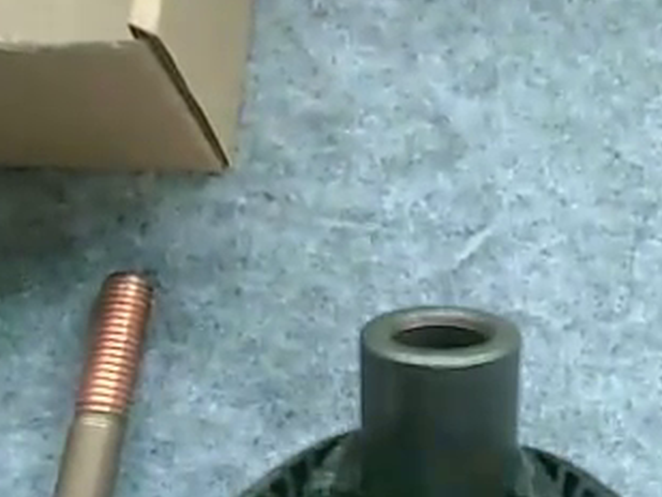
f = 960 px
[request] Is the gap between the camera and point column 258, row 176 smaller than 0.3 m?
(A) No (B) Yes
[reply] B
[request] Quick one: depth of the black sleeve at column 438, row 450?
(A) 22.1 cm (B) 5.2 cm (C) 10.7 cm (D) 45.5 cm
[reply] C
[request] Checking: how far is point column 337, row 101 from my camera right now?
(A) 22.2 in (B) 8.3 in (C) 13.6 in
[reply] B
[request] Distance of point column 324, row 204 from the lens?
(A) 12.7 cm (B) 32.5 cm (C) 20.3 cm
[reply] C
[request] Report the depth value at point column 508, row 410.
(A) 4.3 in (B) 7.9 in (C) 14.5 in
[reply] A
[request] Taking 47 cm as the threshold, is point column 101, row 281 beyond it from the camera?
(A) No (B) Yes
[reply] A
